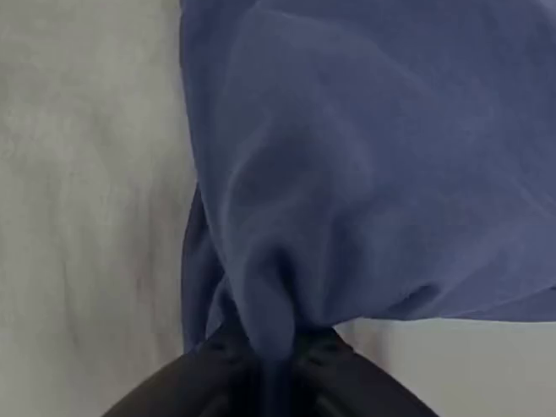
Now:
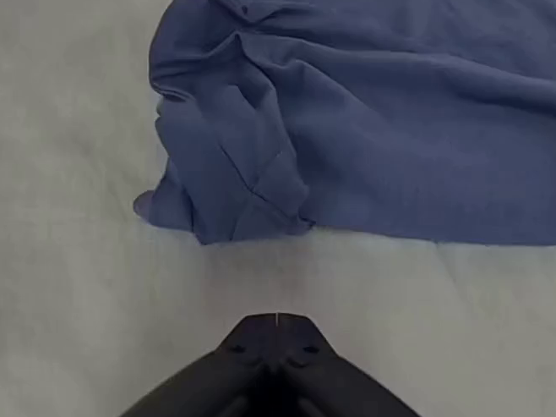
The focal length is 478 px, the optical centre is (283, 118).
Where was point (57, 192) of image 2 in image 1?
out of view
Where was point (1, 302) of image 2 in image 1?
[8, 62]
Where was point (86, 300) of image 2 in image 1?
[112, 65]
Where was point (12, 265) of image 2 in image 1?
[29, 27]
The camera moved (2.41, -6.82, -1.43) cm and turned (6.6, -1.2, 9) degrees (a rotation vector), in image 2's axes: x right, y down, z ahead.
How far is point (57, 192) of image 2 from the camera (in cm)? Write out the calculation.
In image 1: out of view, so can't triangulate
Depth ≈ 22.0 cm
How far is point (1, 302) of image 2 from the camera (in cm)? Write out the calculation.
In image 1: (8, 62)
Lens distortion: too large to triangulate
Depth ≈ 17.9 cm
